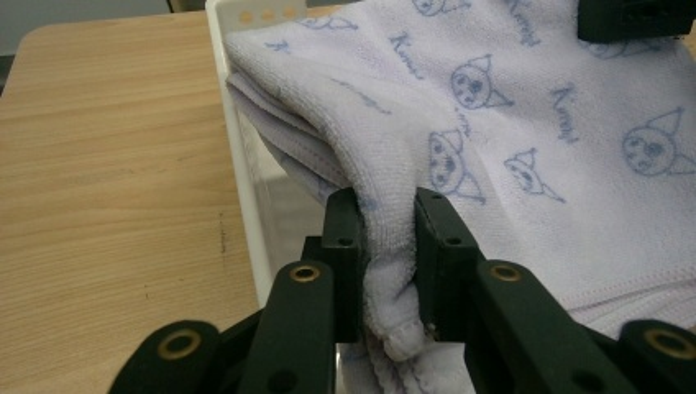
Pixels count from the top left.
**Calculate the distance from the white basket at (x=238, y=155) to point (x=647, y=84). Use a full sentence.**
The real-world distance between the white basket at (x=238, y=155) and point (x=647, y=84) is approximately 181 mm.

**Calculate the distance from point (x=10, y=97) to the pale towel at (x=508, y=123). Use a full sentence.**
The real-world distance between point (x=10, y=97) and the pale towel at (x=508, y=123) is approximately 361 mm.

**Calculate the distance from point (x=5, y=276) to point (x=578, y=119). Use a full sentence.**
The real-world distance between point (x=5, y=276) and point (x=578, y=119) is approximately 307 mm.

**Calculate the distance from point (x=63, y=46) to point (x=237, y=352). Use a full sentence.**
The real-world distance between point (x=63, y=46) and point (x=237, y=352) is approximately 386 mm.

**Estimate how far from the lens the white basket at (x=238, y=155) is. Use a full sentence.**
The distance between the lens and the white basket at (x=238, y=155) is 140 mm.

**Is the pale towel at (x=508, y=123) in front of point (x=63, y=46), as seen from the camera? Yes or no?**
yes

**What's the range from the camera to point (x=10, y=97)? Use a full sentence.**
The distance between the lens and point (x=10, y=97) is 278 mm.

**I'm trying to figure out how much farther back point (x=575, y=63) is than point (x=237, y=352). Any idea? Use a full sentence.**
Depth-wise, point (x=575, y=63) exceeds point (x=237, y=352) by 96 mm.

